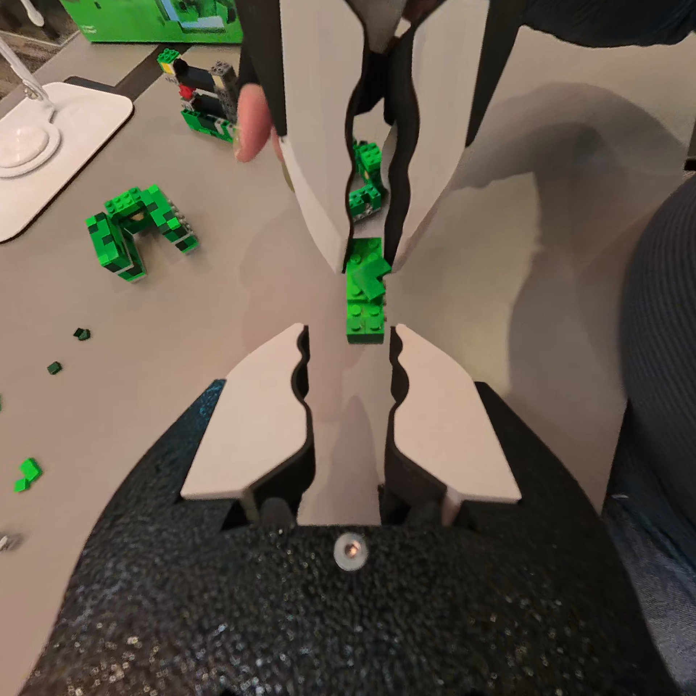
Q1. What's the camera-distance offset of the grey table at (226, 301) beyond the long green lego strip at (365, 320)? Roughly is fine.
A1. 0.12 m

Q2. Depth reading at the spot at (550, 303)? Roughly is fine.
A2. 0.22 m

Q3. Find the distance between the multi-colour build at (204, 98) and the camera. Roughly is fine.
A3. 0.30 m

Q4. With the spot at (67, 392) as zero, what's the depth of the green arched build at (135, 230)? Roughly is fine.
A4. 0.04 m

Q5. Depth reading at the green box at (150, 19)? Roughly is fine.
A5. 0.37 m

